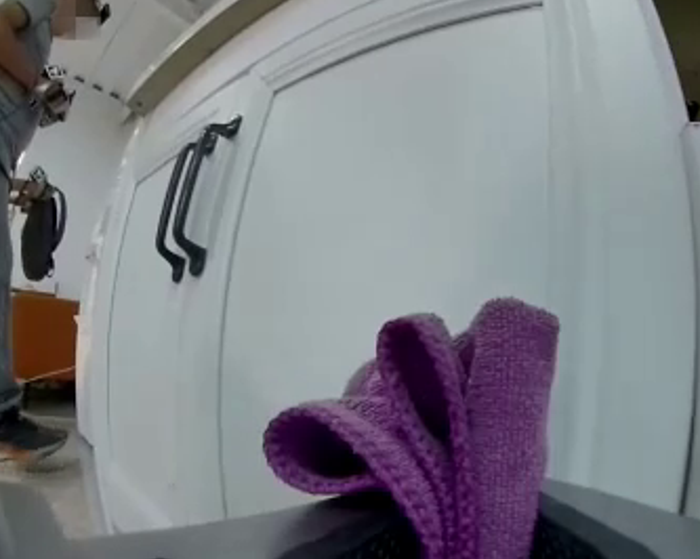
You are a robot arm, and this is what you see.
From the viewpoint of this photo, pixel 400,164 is 14.8cm away.
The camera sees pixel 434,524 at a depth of 5.7cm.
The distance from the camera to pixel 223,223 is 22.8cm.
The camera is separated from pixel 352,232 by 15.6cm.
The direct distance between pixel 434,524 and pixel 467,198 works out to 11.4cm.
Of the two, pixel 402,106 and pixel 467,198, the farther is pixel 402,106.
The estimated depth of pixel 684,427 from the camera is 5.2cm.
